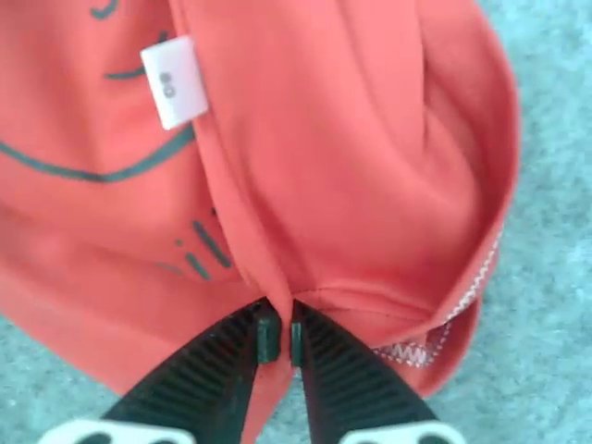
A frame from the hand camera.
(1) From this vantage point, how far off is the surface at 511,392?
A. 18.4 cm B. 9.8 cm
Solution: A
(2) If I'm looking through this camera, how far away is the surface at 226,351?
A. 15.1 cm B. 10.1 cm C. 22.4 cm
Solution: B
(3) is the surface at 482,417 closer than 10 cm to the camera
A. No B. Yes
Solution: A
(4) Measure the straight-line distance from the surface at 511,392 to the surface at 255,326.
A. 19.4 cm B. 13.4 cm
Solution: B
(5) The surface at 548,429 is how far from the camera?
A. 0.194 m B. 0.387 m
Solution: A
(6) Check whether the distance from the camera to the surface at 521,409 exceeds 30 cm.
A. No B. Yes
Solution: A
